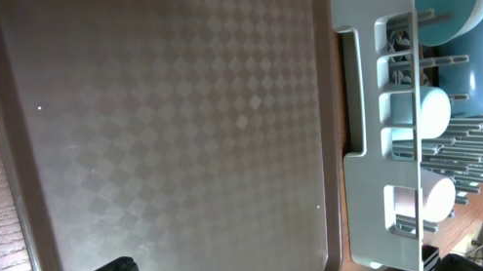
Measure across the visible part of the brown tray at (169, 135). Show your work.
True size ≈ 31.2 cm
Opposite edges: (5, 159), (339, 159)
Size in pixels = 339 - 5 = 334 px
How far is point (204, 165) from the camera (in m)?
0.283
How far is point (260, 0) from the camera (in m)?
0.305
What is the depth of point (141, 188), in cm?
24.8
